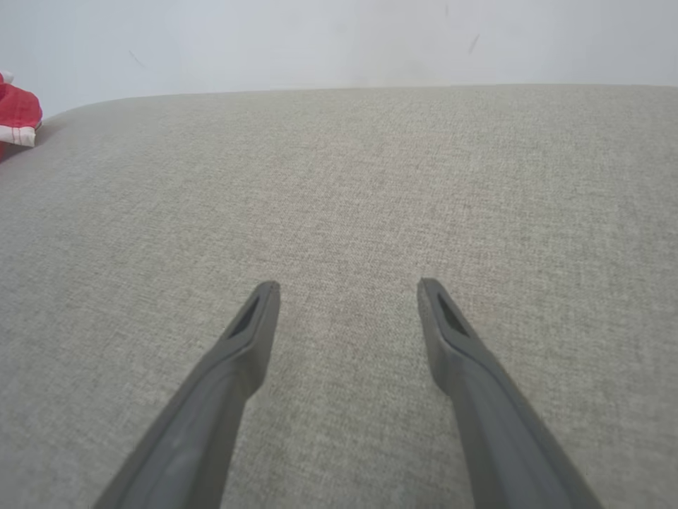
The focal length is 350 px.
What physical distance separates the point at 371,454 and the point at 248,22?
0.648 metres

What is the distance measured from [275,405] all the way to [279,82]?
604 millimetres

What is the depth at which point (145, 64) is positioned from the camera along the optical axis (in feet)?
2.289

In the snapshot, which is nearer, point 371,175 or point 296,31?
point 371,175

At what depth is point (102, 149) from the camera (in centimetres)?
29.5

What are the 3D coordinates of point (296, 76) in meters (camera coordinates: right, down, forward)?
(-0.066, -0.287, 0.583)

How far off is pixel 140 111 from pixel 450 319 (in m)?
0.399

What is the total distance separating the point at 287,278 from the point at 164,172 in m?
0.146

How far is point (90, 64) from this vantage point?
754 millimetres

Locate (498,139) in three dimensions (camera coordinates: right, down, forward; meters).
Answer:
(0.091, -0.065, 0.194)

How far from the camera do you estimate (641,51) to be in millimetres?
374

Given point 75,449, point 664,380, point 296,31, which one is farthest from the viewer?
point 296,31

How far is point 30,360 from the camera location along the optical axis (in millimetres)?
141

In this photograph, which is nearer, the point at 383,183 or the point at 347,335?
the point at 347,335

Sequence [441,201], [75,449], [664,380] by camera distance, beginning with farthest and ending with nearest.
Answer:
[441,201] > [75,449] > [664,380]

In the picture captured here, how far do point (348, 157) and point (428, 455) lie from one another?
0.164 metres

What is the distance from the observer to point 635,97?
0.702 ft

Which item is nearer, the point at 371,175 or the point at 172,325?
the point at 172,325

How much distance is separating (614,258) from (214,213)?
0.587 ft

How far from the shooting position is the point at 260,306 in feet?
0.329

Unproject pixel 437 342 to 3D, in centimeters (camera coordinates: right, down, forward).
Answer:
(2.6, 2.3, 8.5)

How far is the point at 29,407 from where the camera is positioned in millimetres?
125

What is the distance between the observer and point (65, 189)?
0.249 metres
